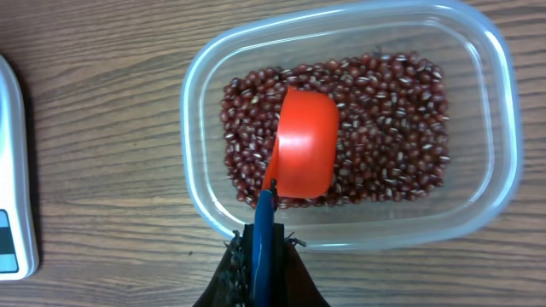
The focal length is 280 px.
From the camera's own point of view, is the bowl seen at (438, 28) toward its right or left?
Right.
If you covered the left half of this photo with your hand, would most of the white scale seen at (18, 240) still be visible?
No.
